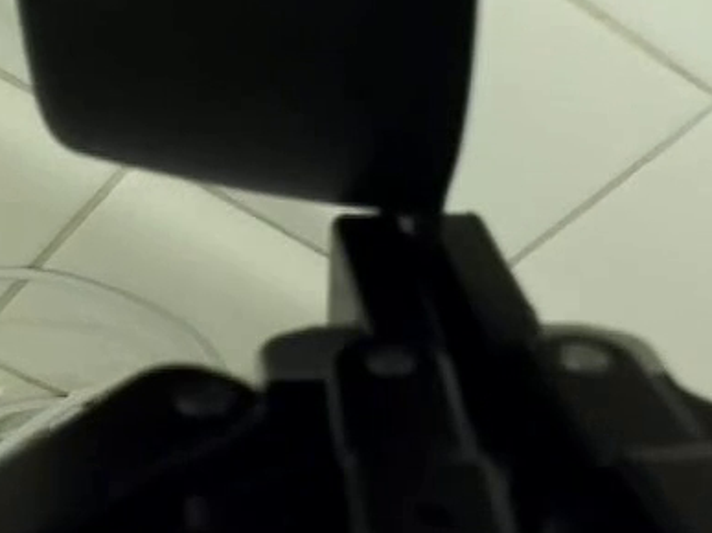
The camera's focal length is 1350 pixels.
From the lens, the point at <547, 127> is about 399 millimeters away.
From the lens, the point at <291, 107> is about 131 millimeters away.
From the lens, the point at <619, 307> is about 459 millimeters away.
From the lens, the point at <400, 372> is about 129 millimeters away.
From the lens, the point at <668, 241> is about 434 millimeters away.
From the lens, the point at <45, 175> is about 412 millimeters away.
